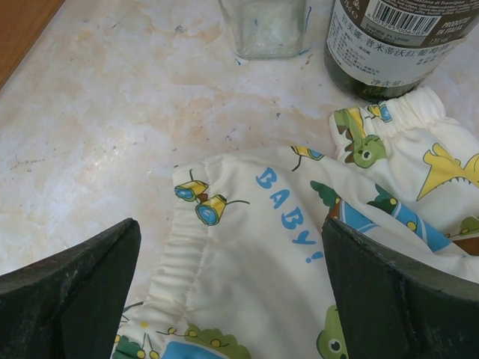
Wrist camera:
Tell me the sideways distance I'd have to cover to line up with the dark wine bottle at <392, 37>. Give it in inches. For the dark wine bottle at <392, 37>: 3.0 in right.
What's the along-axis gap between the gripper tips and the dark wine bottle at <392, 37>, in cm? Around 6.9 cm to go.
